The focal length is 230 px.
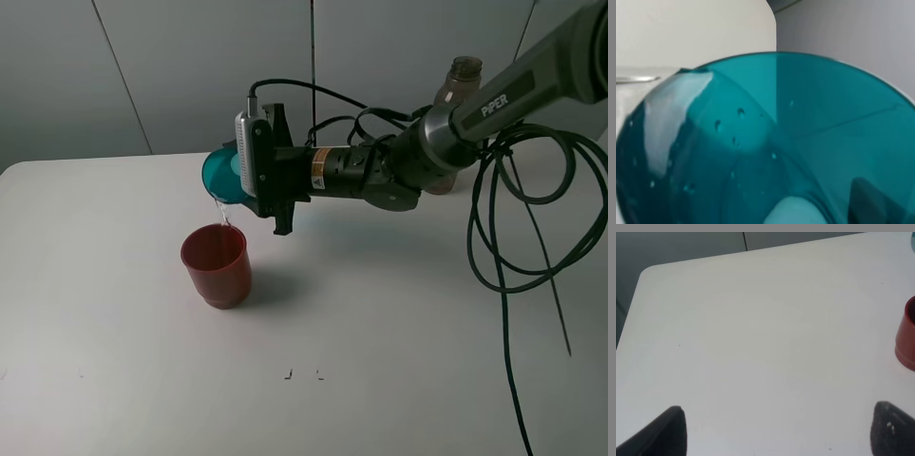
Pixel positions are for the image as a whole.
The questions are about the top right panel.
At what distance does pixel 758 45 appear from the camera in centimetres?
44.0

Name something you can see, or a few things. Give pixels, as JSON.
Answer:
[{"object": "teal cup", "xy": [775, 139]}]
